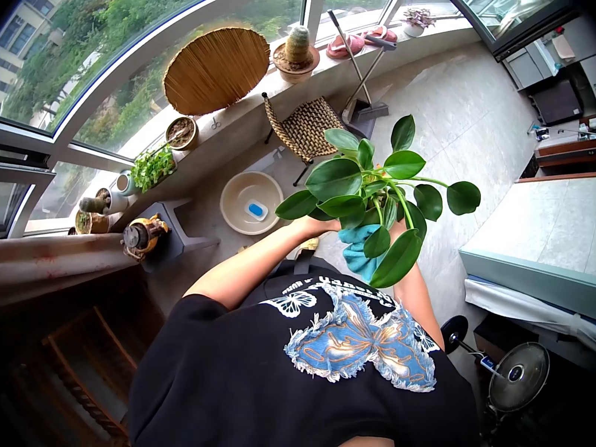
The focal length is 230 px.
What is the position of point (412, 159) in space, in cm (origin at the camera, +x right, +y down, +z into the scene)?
(16.9, -9.4, 30.0)

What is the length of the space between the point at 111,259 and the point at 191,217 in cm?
73.0

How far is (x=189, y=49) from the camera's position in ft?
1.729

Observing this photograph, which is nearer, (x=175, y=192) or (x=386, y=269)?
(x=386, y=269)

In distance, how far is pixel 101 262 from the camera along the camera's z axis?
819 mm

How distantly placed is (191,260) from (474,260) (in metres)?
2.240

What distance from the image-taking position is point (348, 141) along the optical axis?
374mm

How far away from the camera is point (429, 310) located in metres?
0.351

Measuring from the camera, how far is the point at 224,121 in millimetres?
954

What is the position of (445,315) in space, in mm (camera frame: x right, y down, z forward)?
(1264, 791, 1544)

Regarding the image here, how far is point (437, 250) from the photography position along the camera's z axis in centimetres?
151.0

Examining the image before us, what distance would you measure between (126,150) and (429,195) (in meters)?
1.228

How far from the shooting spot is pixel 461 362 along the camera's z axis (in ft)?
5.372

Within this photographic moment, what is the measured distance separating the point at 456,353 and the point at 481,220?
4.322ft

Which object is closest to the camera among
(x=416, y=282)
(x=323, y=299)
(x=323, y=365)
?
(x=323, y=365)

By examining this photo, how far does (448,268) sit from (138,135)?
2225 millimetres

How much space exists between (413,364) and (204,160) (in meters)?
1.182

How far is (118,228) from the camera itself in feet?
3.030

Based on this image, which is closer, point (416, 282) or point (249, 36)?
point (416, 282)

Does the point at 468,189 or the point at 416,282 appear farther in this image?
the point at 416,282

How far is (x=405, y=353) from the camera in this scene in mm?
211

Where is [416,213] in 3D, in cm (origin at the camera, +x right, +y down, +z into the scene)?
(19.6, -1.6, 34.2)

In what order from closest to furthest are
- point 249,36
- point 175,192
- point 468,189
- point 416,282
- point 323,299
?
point 323,299
point 468,189
point 416,282
point 249,36
point 175,192
